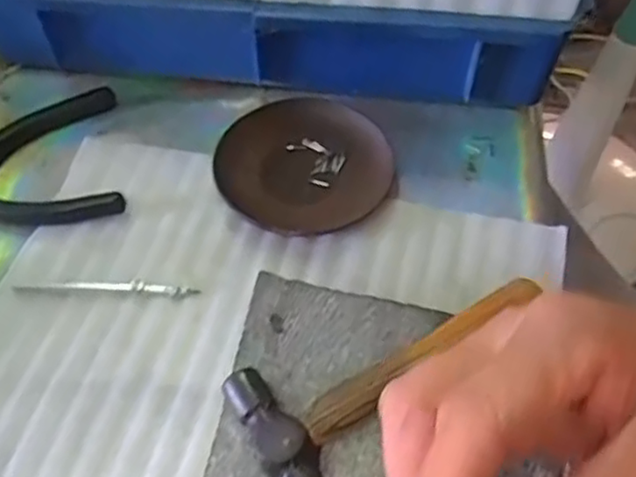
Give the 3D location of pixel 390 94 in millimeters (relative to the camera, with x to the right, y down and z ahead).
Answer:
(52, -104, 480)

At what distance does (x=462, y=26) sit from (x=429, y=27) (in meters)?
0.020

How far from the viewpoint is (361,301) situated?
33.0 centimetres

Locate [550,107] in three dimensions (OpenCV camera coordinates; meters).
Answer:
(0.463, -0.261, 1.323)

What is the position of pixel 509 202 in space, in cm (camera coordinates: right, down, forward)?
(12.8, -2.4, 44.6)

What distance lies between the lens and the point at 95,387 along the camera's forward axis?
0.364 meters

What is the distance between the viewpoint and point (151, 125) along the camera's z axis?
481 millimetres

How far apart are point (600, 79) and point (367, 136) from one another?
22.64 inches

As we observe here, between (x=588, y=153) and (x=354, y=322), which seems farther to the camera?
(x=588, y=153)

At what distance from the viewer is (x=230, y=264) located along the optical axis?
0.410 m

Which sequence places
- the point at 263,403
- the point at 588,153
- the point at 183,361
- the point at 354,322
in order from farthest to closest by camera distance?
1. the point at 588,153
2. the point at 183,361
3. the point at 354,322
4. the point at 263,403

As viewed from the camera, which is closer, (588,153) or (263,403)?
(263,403)

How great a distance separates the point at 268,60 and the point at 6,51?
20.0 centimetres

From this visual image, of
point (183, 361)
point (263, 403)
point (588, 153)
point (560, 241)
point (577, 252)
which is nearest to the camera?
point (263, 403)

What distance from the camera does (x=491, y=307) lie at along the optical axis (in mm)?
318

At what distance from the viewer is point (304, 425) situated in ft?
0.921

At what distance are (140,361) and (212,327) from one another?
4.4 centimetres

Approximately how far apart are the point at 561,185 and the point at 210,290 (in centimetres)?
80.6

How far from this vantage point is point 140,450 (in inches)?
13.67

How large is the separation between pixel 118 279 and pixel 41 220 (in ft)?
0.220

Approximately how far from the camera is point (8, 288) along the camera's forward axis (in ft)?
1.302

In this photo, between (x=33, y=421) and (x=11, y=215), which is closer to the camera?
(x=33, y=421)

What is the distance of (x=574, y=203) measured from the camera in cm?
107.6
